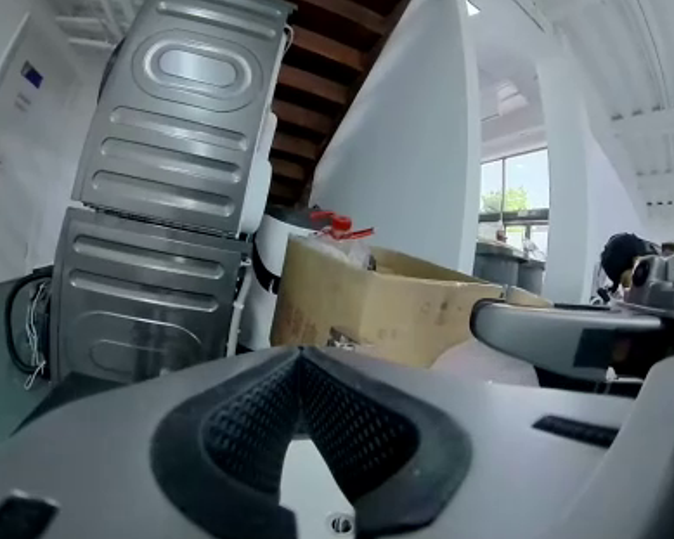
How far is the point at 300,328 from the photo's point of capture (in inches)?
29.87

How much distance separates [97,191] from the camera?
482mm

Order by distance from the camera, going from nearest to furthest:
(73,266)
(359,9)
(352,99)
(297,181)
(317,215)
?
(73,266), (317,215), (359,9), (352,99), (297,181)

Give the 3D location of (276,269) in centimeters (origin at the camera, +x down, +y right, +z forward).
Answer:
(0.5, -31.4, 134.5)

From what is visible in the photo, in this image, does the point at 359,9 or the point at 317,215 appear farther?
the point at 359,9

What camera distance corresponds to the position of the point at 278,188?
248.3 centimetres

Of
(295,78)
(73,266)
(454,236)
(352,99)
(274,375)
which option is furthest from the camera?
(352,99)

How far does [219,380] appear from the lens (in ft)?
0.259

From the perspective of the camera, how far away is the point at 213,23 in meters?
0.512

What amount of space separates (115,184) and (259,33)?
637mm

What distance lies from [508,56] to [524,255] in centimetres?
143.0

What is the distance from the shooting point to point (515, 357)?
5.25 inches

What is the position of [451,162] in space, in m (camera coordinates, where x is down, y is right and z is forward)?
(-0.446, 0.509, 1.043)

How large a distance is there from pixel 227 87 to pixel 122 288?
2.079ft

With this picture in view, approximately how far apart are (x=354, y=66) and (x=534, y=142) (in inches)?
111.08

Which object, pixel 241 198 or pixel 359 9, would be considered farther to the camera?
pixel 359 9

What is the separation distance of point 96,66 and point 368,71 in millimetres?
2837

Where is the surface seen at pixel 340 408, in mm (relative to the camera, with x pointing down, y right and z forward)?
(46, 2, 86)

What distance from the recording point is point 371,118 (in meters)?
1.626

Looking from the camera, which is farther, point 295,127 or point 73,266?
point 295,127

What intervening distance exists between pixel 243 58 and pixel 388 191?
102.7 cm

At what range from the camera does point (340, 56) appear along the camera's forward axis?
4.433ft

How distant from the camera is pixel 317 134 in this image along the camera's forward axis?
1915 millimetres
